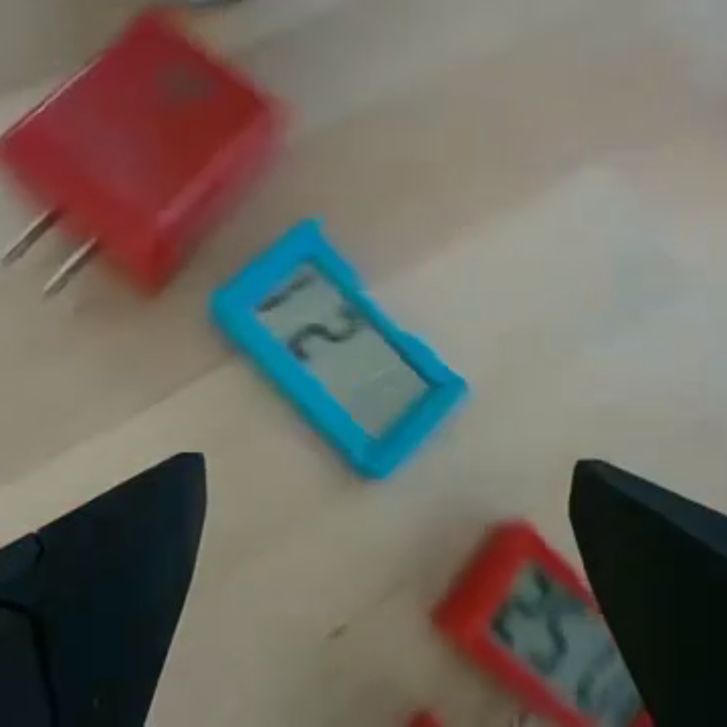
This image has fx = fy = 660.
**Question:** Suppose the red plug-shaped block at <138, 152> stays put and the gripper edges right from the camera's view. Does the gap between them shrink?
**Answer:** no

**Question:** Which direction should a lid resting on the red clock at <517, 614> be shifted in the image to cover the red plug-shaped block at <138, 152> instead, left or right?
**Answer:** left

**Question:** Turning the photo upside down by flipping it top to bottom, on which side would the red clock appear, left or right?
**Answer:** right

